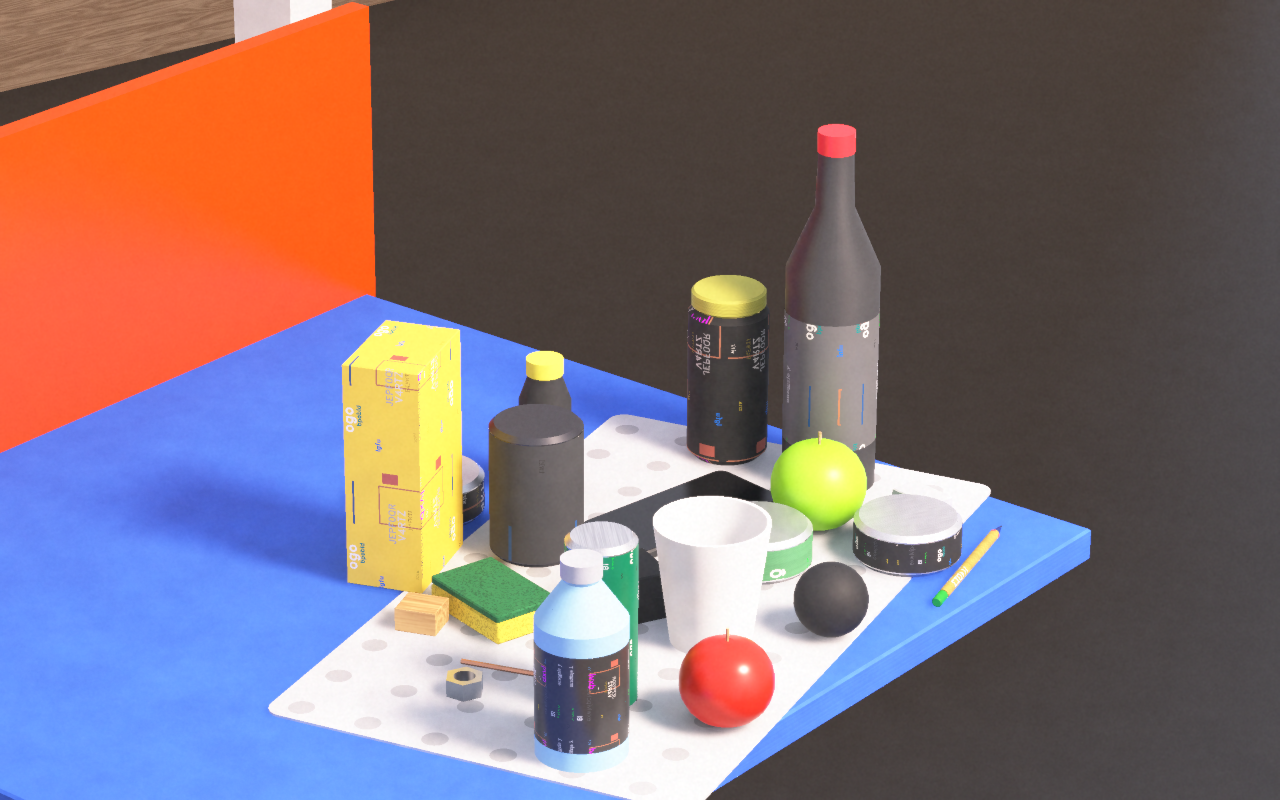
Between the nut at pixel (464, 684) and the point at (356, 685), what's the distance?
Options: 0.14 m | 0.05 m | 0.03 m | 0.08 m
0.08 m
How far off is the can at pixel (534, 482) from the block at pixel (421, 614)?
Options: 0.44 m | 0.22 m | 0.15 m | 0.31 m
0.15 m
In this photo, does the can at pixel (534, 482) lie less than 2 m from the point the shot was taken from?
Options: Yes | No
No
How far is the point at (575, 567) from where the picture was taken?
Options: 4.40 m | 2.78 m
2.78 m
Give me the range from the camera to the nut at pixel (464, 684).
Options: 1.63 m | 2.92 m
2.92 m
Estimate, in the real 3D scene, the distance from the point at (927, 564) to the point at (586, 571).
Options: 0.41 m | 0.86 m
0.41 m
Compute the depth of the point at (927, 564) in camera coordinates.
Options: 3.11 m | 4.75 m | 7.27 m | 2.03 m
3.11 m
